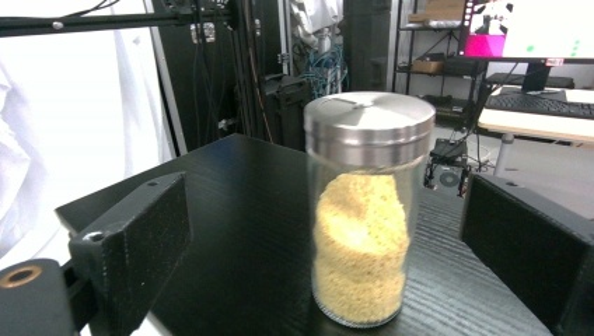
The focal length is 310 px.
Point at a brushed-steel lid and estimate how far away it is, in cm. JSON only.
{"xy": [367, 128], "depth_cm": 10.0}
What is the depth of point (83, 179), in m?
1.485
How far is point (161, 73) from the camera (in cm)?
170.7
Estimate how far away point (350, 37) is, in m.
2.167
